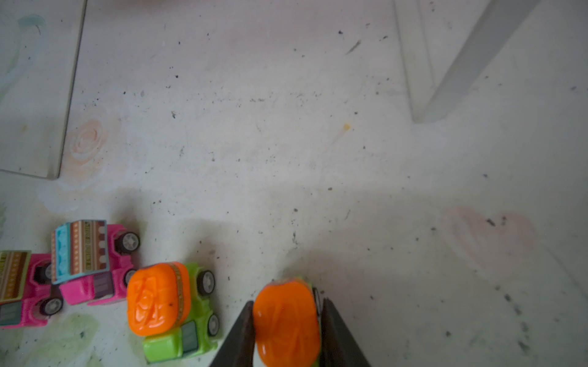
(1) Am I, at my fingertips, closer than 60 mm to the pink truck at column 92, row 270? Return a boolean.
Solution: false
